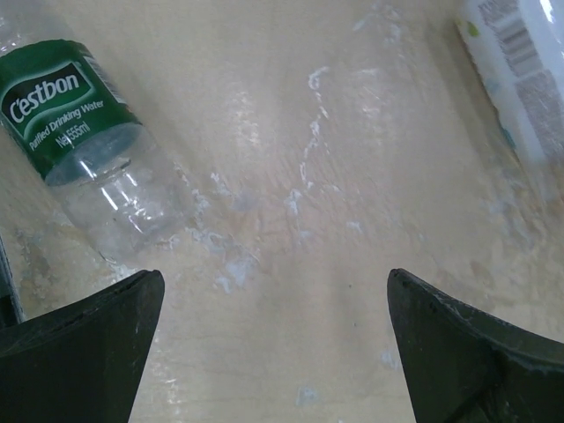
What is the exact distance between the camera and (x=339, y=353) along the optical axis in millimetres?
283

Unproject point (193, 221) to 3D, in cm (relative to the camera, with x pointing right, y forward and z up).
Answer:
(-6.2, 26.7, -0.7)

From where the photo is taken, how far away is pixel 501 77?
0.236 meters

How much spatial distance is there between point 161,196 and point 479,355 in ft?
0.620

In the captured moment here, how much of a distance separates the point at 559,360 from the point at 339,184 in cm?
21.6

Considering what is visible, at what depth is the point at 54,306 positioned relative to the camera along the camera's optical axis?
262 mm

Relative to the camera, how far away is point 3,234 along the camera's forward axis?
0.839 feet

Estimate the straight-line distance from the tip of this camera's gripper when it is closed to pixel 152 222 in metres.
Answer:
0.102

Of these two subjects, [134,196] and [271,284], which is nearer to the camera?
[134,196]

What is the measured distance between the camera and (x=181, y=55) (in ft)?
0.843

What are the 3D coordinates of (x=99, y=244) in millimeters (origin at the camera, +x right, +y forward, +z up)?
(-106, 223, -19)

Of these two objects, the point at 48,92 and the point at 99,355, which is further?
the point at 48,92

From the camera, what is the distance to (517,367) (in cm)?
6.4

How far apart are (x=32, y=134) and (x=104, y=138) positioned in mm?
34

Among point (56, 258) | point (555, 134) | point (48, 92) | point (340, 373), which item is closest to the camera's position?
point (48, 92)

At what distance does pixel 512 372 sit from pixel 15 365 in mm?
90

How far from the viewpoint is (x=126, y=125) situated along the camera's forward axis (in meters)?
0.210

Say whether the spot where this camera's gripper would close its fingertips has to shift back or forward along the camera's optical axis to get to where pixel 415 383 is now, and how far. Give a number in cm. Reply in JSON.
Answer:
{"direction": "back", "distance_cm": 3.3}

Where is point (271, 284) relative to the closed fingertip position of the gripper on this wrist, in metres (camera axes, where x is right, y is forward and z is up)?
(-0.004, 0.126, -0.027)

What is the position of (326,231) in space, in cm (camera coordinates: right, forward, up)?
(3.2, 27.5, -1.4)

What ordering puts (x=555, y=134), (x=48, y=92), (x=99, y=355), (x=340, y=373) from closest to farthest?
(x=99, y=355) → (x=48, y=92) → (x=555, y=134) → (x=340, y=373)

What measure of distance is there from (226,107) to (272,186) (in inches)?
2.48

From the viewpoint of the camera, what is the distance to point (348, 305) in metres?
0.280

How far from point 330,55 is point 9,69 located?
0.616ft

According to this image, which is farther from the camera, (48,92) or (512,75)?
(512,75)

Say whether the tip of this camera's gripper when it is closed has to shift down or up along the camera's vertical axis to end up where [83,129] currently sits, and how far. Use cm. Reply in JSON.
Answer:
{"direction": "up", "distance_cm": 6.7}

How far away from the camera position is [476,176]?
0.919 ft
